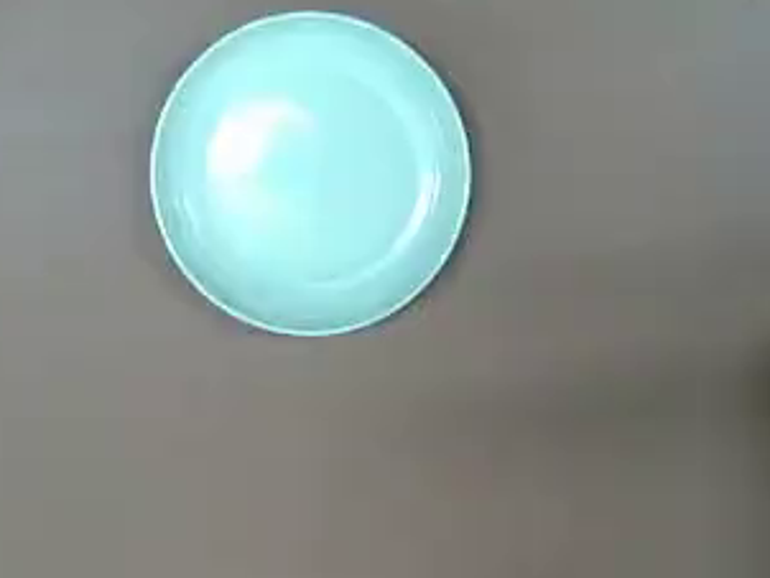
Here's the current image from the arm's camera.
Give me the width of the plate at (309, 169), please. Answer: 20.0 cm
